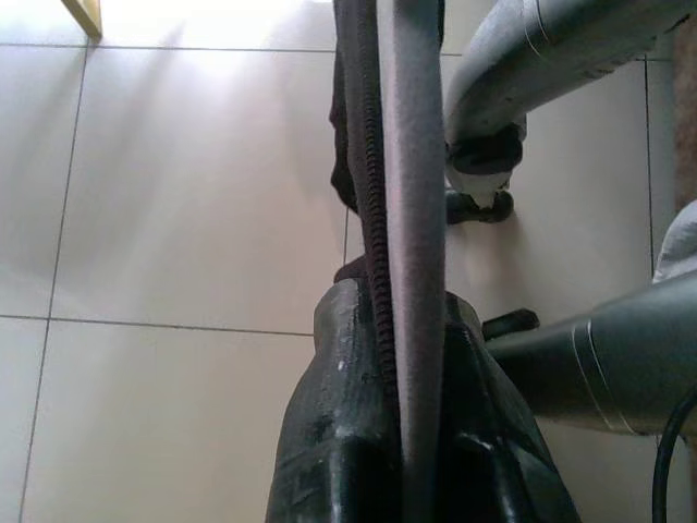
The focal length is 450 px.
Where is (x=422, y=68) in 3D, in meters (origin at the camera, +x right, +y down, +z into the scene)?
(0.011, -0.028, 0.063)

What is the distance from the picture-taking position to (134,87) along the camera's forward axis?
880mm

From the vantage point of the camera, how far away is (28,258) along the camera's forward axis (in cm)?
86.0

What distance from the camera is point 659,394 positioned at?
251 mm

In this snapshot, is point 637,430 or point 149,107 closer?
point 637,430

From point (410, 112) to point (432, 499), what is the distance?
0.054m

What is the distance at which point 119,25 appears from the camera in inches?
35.35

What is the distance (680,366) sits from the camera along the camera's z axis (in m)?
0.240

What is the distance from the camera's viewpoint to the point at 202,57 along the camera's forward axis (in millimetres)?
880

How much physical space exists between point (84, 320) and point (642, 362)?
2.924 ft

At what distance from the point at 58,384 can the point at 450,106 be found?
2.750 feet

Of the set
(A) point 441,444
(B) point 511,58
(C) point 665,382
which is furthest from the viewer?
(B) point 511,58

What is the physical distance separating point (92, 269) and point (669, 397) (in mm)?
909

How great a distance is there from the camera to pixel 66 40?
0.897m

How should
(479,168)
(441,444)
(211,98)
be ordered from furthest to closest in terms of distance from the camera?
(211,98) → (479,168) → (441,444)

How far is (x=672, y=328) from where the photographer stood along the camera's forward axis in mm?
244

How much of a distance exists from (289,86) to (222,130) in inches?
6.12

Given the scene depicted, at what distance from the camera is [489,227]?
32.32 inches

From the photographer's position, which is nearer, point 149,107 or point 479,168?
point 479,168

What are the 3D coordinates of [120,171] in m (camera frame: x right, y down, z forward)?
(-0.449, -0.178, 0.866)

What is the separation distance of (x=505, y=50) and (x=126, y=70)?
0.828 metres

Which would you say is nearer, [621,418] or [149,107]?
[621,418]

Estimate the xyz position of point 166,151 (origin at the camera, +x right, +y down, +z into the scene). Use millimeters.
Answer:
(-357, -216, 864)
